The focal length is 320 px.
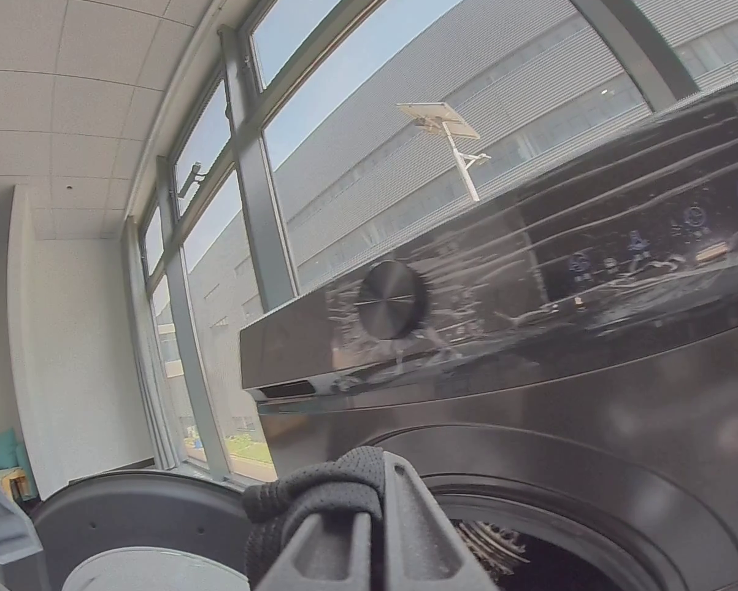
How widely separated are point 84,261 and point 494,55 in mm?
4402

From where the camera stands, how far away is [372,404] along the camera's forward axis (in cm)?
27.2

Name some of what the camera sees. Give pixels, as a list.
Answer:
- dark fabric [318,492]

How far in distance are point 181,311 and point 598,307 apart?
2.777 metres

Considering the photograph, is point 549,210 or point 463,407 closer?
point 549,210

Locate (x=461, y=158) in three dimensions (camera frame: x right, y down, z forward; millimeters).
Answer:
(272, -403, 870)

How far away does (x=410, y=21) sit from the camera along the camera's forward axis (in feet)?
3.078

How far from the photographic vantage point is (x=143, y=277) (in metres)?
3.168

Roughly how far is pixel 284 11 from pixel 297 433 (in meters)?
2.098

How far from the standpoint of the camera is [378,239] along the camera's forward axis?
110.0cm

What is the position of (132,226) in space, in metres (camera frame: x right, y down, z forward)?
(-2.839, -0.817, 3.233)

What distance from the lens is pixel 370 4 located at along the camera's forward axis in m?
1.013

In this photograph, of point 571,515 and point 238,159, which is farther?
point 238,159

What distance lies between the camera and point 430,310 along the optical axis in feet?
0.731

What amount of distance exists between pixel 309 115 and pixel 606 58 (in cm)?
118.6

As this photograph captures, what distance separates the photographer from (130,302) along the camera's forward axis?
3.064 meters

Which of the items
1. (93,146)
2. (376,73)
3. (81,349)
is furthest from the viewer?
(81,349)

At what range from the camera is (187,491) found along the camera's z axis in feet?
0.959
